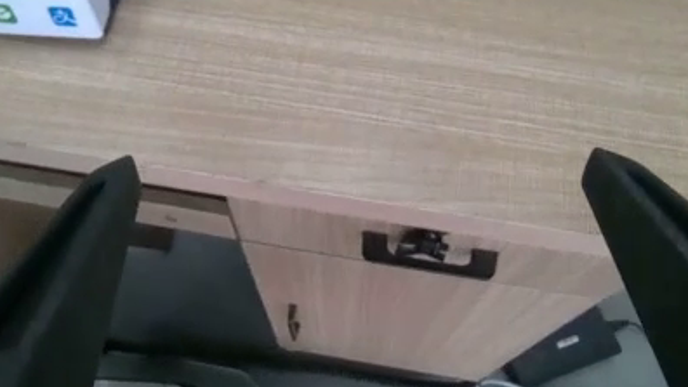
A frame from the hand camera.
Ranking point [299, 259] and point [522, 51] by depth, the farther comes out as point [299, 259].
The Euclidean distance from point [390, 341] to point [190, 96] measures 48.7 cm.
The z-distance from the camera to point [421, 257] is 46.6 cm.
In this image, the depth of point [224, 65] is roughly 42.2 cm.
